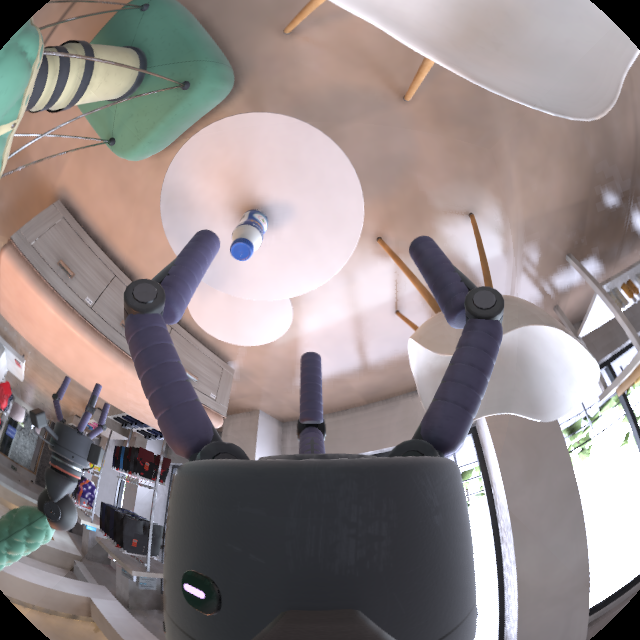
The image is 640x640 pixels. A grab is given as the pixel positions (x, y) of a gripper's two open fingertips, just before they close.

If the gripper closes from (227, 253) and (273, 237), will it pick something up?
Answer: Yes

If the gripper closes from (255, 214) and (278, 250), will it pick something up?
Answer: No

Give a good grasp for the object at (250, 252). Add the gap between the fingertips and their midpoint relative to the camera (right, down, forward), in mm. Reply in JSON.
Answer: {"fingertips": [[217, 237], [274, 239]], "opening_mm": 85, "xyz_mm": [-107, -118, 340]}

